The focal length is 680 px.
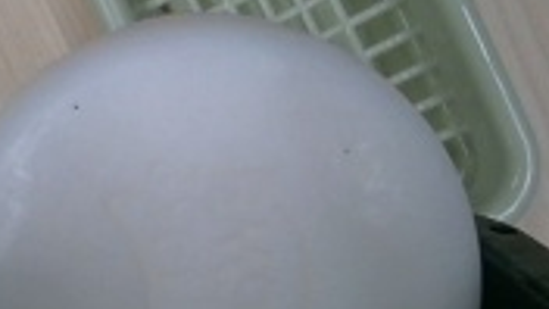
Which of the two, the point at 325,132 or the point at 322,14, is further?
the point at 322,14

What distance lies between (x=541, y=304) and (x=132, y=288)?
44 mm

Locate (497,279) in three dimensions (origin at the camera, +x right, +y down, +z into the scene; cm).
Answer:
(2.6, 1.5, 8.7)

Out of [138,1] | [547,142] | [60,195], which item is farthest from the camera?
[547,142]

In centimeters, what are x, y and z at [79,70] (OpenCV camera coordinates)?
(-2.1, -0.9, 7.3)

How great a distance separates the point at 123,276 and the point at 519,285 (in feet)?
0.15

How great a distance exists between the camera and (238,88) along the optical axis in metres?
0.07

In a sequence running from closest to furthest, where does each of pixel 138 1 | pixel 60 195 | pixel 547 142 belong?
pixel 60 195 → pixel 138 1 → pixel 547 142

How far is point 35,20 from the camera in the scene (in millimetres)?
197

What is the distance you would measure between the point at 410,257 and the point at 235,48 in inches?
1.16

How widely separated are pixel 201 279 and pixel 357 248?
0.02 meters

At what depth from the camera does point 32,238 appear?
2.69 inches

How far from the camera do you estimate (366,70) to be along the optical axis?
0.274 ft

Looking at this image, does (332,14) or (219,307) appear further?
(332,14)

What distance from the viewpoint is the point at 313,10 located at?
0.20 metres

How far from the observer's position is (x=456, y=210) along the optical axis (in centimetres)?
8.3

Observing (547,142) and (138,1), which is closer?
(138,1)

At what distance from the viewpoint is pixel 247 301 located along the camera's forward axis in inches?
2.79

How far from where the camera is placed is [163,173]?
0.07 meters

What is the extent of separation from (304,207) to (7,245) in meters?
0.03

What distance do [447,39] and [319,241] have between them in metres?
0.13

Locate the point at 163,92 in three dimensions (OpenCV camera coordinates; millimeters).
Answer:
(-12, -7, 71)

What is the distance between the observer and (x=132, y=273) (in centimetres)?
6.9
